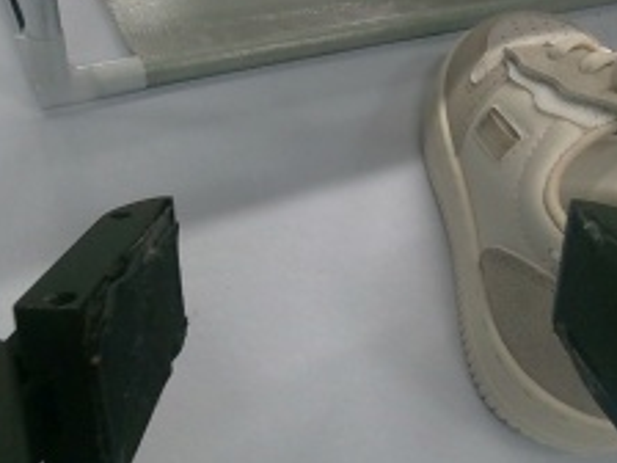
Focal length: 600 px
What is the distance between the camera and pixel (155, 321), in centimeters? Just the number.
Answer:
9.4
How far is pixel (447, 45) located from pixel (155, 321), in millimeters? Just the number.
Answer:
213
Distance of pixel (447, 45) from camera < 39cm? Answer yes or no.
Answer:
Yes
